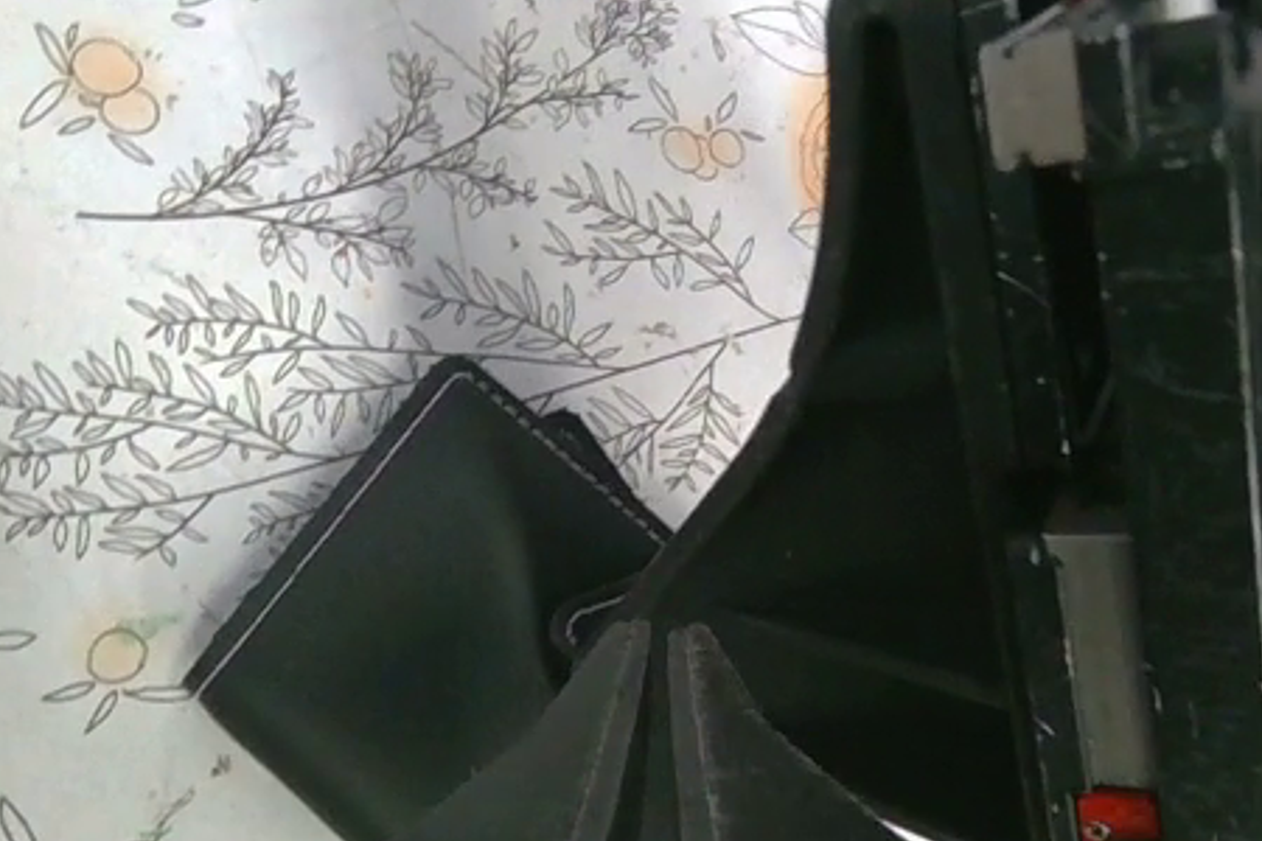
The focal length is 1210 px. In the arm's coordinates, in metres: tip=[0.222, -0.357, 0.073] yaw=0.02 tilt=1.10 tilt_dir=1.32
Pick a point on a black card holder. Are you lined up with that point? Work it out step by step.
Black card holder: at (380, 668)
Where the gripper would land if lowered vertically: (507, 658)
Offset right in the picture ≈ -0.020 m
Offset up in the picture ≈ -0.002 m
Picture right, in the arm's axes = (cos(yaw), sin(yaw)) = (cos(0.02), sin(0.02)) = (1.000, 0.020)
Picture up, in the arm's axes = (-sin(yaw), cos(yaw)) = (-0.020, 1.000)
Move = offset right · picture right + offset up · picture up = -0.020 · (1.000, 0.020) + (-0.002) · (-0.020, 1.000) = (-0.020, -0.002) m
Target = tip + move = (0.222, -0.357) + (-0.020, -0.002) = (0.202, -0.359) m
Distance to move = √((-0.020)² + (-0.002)²) = 0.02010 m
Lined up (within 0.02 m)? 0.02010 ≥ 0.02, so no
